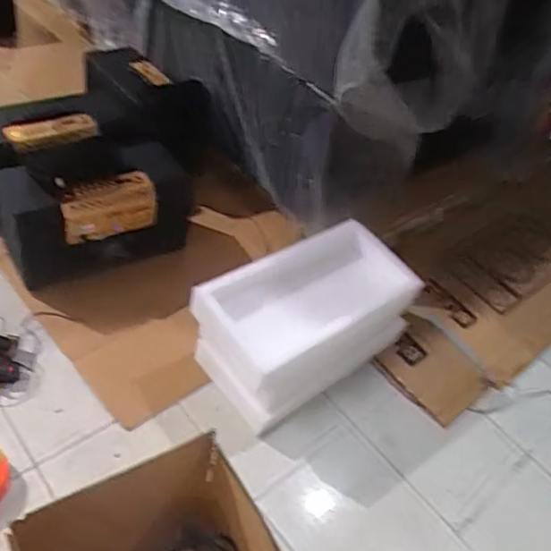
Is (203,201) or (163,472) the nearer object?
(163,472)

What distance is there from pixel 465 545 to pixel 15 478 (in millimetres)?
1152

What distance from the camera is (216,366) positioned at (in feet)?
5.141

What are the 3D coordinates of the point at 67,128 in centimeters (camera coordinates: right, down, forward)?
(-63.6, -45.0, 173.7)

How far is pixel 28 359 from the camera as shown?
61.14 inches

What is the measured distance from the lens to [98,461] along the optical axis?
1.434m

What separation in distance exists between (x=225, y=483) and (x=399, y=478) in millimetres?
870

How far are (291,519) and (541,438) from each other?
798 mm

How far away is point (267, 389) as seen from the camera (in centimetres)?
141.2

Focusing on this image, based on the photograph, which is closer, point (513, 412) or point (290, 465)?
point (290, 465)

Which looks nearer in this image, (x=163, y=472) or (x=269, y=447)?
(x=163, y=472)

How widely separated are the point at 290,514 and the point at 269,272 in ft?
2.211

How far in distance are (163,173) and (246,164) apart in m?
0.425

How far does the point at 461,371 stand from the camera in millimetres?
1823

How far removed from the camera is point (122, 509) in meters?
0.830

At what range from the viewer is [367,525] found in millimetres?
1484

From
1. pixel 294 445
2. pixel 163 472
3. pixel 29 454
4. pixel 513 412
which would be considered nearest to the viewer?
pixel 163 472

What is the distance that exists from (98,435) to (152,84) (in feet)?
3.918

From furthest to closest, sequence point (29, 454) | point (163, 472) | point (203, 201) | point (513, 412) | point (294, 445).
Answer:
point (203, 201)
point (513, 412)
point (294, 445)
point (29, 454)
point (163, 472)

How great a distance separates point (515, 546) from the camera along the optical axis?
4.881 feet

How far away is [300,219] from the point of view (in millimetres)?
2049

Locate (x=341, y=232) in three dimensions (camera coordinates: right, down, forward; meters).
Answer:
(0.189, -0.125, 1.635)

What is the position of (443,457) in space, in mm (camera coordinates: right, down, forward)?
(481, 522, 1631)
